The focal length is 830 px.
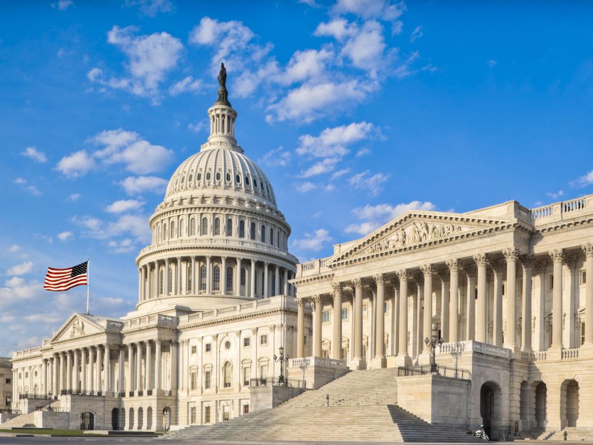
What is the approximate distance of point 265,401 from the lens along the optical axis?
68.7 metres

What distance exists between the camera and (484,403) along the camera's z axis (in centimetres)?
6475

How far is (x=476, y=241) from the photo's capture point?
67562mm

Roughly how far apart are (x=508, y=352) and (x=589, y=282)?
789 centimetres

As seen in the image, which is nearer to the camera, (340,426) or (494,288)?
(340,426)

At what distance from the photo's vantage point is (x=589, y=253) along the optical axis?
61.6 m

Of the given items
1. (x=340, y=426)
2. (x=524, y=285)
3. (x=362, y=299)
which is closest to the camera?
(x=340, y=426)

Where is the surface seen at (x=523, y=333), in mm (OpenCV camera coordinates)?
(17817, 8687, 65375)

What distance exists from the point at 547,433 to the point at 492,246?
14732 millimetres

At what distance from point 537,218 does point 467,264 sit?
7116mm

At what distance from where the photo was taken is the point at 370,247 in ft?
251

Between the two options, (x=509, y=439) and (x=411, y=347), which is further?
(x=411, y=347)

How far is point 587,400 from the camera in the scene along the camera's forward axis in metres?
59.5

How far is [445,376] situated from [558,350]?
400 inches

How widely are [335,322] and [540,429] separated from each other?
23.3 m

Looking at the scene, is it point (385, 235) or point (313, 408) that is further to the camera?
point (385, 235)

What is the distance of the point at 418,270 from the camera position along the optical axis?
72.4m

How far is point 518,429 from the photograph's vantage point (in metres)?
62.3

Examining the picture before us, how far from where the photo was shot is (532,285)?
222ft

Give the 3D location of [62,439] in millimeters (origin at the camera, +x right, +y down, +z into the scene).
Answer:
(-17656, 16403, 62812)

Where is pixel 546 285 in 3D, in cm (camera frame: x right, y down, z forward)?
(2003, 501, 6669)

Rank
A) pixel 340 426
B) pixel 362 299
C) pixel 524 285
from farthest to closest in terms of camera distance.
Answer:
pixel 362 299, pixel 524 285, pixel 340 426

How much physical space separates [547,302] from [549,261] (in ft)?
10.7
